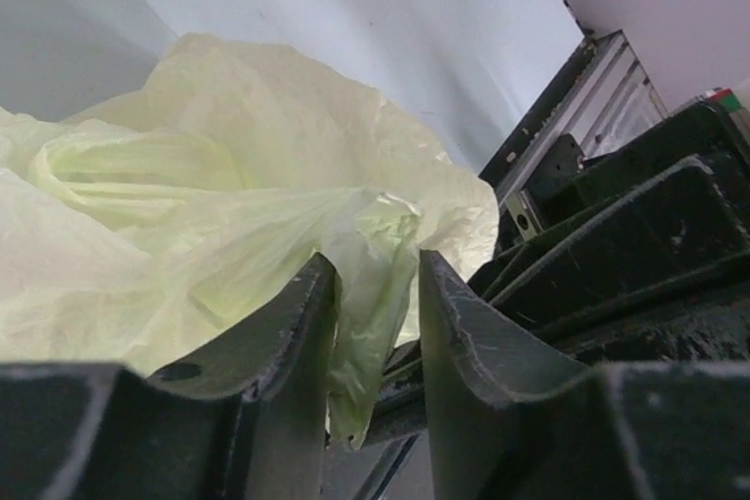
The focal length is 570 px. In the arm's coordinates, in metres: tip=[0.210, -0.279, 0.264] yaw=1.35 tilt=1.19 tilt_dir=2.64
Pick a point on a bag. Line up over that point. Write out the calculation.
Bag: pixel (85, 238)
Going straight down, the gripper lands at: (364, 264)
Error right in the picture ≈ -0.061 m
Error up in the picture ≈ 0.010 m
Picture right, in the arm's axes = (cos(yaw), sin(yaw)) = (cos(1.35), sin(1.35)) = (0.219, 0.976)
Picture up, in the arm's axes = (-sin(yaw), cos(yaw)) = (-0.976, 0.219)
Move = error right × picture right + error up × picture up = -0.061 × (0.219, 0.976) + 0.010 × (-0.976, 0.219) = (-0.023, -0.057) m
Target = tip + move = (0.210, -0.279) + (-0.023, -0.057) = (0.187, -0.336) m
Length of the move = √((-0.023)² + (-0.057)²) = 0.061 m
Lined up already (within 0.02 m)? 0.061 ≥ 0.02, so no
